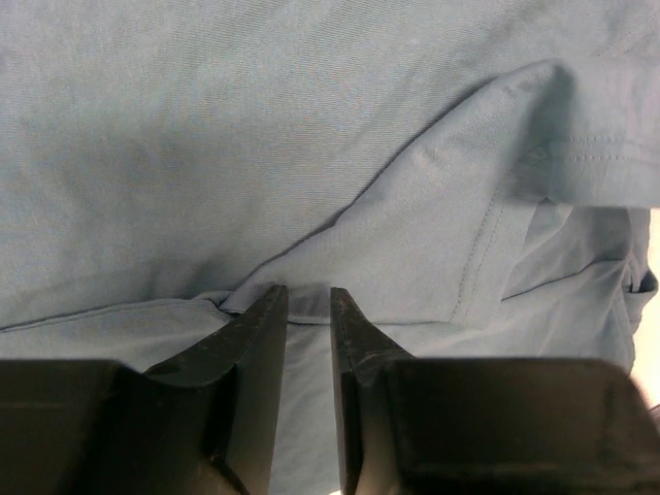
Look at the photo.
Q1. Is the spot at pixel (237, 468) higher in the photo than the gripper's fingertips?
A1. no

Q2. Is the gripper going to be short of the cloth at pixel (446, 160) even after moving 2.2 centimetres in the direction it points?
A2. yes

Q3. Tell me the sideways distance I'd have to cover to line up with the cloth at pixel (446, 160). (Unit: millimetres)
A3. right by 55 millimetres

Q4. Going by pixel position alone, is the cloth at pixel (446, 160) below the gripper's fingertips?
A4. no

